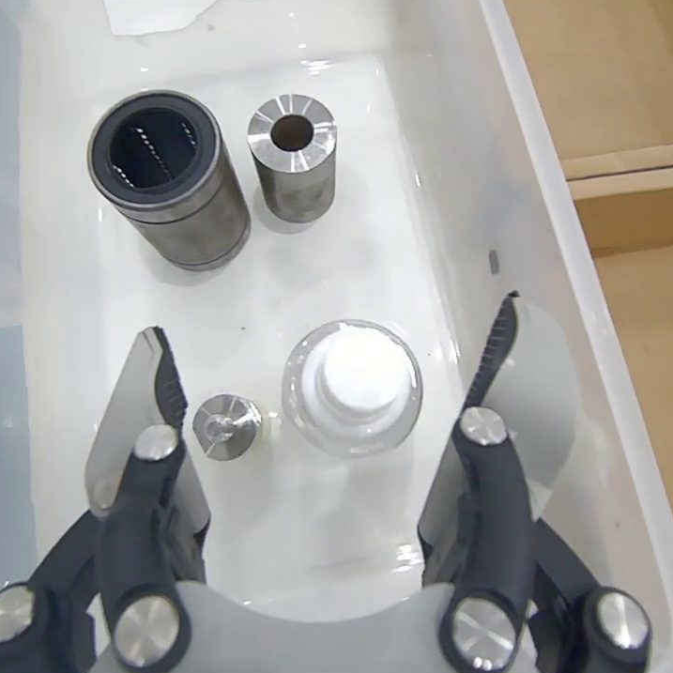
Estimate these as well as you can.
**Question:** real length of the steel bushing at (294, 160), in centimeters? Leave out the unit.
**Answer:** 6.0

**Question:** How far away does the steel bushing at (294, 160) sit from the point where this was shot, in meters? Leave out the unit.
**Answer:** 0.187

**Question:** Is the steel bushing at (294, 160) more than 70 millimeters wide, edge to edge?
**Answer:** No.

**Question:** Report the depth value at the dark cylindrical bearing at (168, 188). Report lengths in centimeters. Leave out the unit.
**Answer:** 16.4

